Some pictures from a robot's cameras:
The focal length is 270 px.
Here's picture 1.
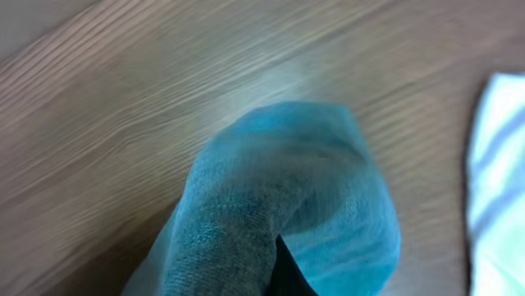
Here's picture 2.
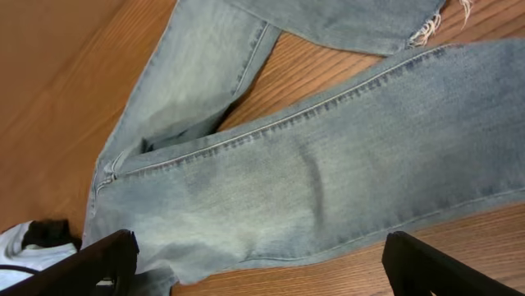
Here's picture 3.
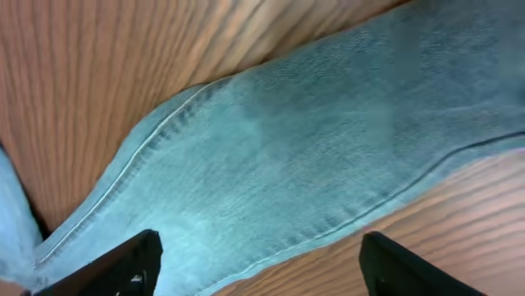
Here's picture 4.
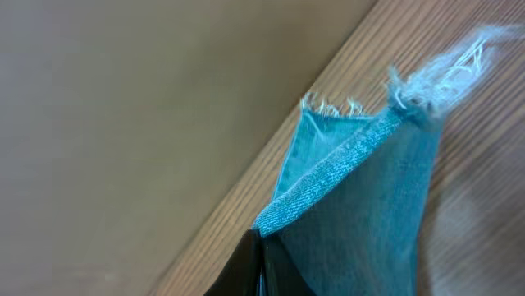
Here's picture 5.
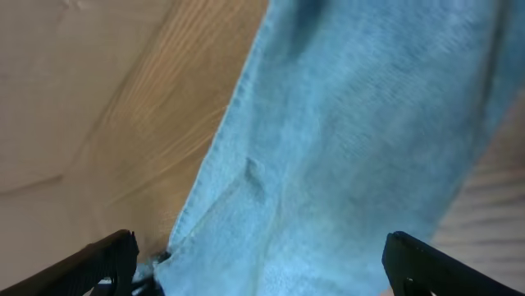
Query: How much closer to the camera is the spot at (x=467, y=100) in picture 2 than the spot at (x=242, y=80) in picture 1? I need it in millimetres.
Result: 59 mm.
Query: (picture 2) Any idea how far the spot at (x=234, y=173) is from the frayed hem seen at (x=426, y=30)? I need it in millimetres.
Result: 256 mm.
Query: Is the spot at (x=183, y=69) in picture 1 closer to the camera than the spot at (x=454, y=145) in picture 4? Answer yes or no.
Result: No.
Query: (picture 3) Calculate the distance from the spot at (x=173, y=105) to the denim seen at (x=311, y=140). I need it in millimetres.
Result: 92 mm.
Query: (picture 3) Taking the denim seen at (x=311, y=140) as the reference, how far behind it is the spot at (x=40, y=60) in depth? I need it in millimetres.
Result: 27 mm.
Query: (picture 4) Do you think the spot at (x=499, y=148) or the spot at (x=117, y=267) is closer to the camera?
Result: The spot at (x=499, y=148).
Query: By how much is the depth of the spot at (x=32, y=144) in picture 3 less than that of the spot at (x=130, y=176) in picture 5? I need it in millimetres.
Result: 231 mm.
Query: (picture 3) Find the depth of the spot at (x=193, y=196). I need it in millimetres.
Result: 228 mm.
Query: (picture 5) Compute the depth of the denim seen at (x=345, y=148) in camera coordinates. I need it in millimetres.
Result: 199 mm.
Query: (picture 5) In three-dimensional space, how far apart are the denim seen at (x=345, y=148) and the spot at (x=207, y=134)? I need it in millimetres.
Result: 164 mm.
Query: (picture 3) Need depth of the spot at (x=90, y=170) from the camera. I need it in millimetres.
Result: 252 mm.
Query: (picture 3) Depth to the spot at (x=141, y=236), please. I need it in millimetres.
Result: 84 mm.
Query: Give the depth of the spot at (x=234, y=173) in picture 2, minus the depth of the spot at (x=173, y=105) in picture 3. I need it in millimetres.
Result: 160 mm.
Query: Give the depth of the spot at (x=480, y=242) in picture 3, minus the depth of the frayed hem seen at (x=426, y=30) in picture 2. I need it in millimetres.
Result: -90 mm.
